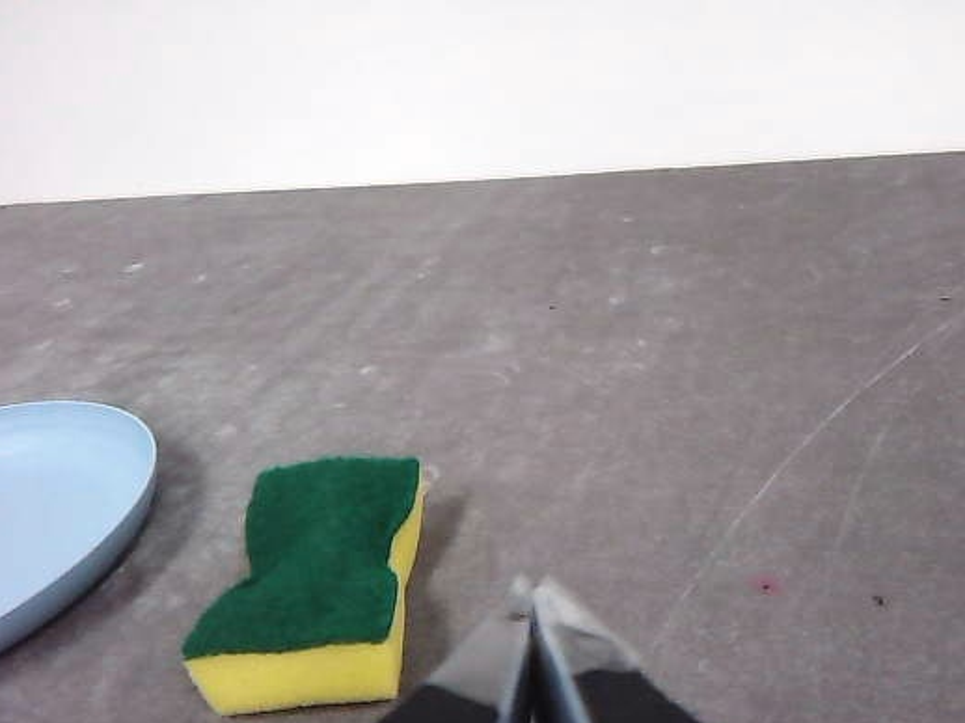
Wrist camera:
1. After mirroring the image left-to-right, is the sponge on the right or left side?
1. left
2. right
2
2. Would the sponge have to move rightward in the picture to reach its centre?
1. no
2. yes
2
